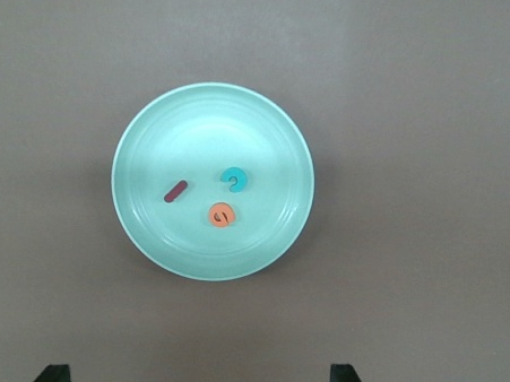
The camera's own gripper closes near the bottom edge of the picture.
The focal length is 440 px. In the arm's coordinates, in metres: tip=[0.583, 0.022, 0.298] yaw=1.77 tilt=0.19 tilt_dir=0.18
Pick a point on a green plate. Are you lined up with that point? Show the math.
Green plate: at (201, 135)
Where the gripper would land: (220, 190)
Offset right in the picture ≈ -0.016 m
Offset up in the picture ≈ 0.056 m
Picture right, in the arm's axes = (cos(yaw), sin(yaw)) = (cos(1.77), sin(1.77)) = (-0.198, 0.980)
Picture up, in the arm's axes = (-sin(yaw), cos(yaw)) = (-0.980, -0.198)
Move = offset right * picture right + offset up * picture up = -0.016 * (-0.198, 0.980) + 0.056 * (-0.980, -0.198) = (-0.052, -0.027) m
New position = tip + move = (0.583, 0.022) + (-0.052, -0.027) = (0.531, -0.005) m
Length of the move = sqrt((-0.052)^2 + (-0.027)^2) = 0.059 m
Lined up (within 0.02 m)? 0.059 >= 0.02, so no
